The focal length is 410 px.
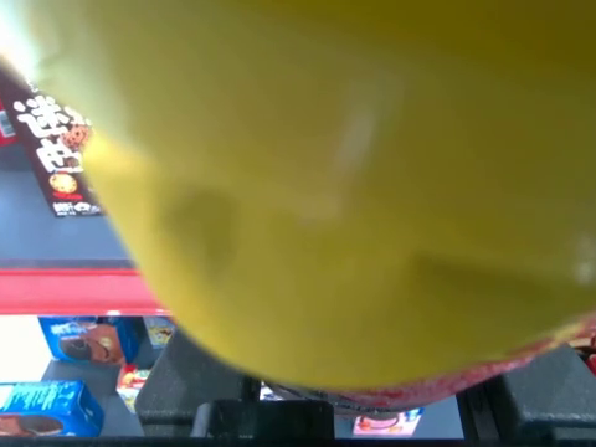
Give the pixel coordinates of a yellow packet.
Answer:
[390,174]

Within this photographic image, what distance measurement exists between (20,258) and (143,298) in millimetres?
106

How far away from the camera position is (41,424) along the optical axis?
0.54 metres

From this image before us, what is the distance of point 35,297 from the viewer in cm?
33.5

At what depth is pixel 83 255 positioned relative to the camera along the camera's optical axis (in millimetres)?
345

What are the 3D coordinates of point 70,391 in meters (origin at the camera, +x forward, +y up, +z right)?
(0.544, -0.223, -0.301)

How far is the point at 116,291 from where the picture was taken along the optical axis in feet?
1.10

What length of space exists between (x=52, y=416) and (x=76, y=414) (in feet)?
0.09

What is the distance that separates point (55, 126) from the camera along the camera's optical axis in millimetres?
322

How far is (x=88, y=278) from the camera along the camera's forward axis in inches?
13.14

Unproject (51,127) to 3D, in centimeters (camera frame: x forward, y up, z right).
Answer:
(32.2, 7.5, -19.1)

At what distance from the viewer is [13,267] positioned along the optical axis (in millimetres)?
334

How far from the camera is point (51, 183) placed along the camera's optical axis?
0.35 meters

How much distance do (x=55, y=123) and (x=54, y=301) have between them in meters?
0.14

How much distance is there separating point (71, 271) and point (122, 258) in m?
0.04

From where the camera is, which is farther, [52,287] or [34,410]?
[34,410]
